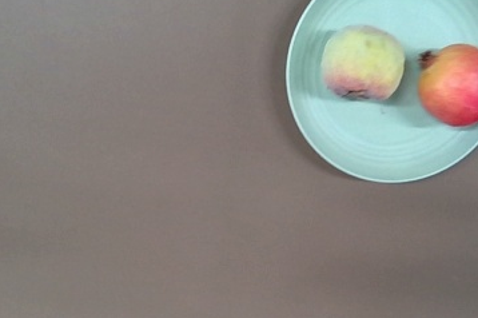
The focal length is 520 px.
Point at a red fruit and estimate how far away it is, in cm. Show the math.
Pixel: (459, 83)
Opposite edges: (461, 44), (461, 126)
Size in the image = 126 - 44 = 82 px
Real size ≈ 7.6 cm
Distance from the camera = focal length * real size / size in the image = 520 * 7.6 / 82 = 48.2 cm
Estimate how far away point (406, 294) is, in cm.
60.6
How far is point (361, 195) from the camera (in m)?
0.58
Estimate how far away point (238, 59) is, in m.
0.54
